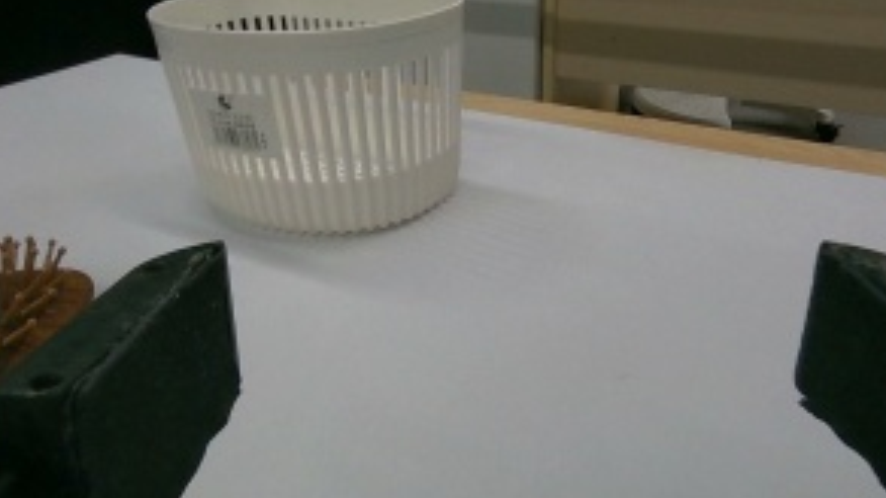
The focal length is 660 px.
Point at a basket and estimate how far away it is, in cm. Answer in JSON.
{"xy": [314, 68], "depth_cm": 27.6}
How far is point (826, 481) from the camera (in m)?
0.188
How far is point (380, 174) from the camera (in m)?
0.309
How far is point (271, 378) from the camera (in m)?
0.235
